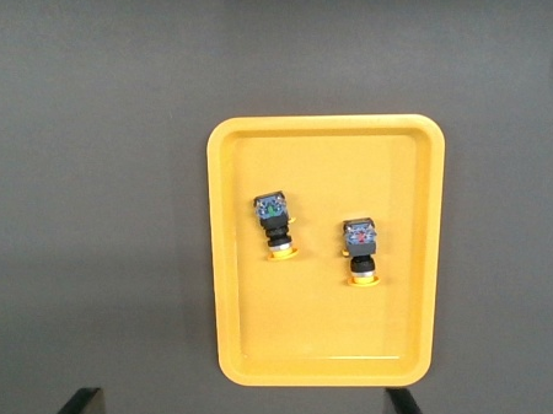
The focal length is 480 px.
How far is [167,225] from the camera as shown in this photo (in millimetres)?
592

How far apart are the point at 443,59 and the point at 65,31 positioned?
0.432 meters

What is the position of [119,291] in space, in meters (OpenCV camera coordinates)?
(-0.204, 0.111, 0.609)

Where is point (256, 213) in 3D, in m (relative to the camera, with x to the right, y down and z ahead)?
(-0.024, 0.008, 0.556)

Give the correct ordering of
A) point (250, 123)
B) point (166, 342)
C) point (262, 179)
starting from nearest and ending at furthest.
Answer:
point (250, 123)
point (262, 179)
point (166, 342)

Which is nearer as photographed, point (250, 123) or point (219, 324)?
point (250, 123)

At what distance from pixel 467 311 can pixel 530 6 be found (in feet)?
1.171

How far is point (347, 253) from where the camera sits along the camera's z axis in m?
0.580

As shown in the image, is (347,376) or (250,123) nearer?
(250,123)

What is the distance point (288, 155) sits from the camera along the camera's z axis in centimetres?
56.8

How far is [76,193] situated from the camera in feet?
1.930

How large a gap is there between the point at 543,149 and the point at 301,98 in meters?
0.287

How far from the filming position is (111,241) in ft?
1.961

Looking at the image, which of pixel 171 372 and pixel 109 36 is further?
pixel 171 372

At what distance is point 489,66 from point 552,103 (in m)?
0.084

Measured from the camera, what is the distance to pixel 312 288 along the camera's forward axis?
0.598 meters

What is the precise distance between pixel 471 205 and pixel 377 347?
0.212 metres

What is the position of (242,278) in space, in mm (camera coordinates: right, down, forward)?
(-43, 91, 598)

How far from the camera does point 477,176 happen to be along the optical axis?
0.567m

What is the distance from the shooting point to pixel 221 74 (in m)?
0.558

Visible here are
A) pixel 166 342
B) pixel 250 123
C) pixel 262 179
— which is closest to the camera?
pixel 250 123

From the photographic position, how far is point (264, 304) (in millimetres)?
604

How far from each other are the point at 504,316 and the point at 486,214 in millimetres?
136
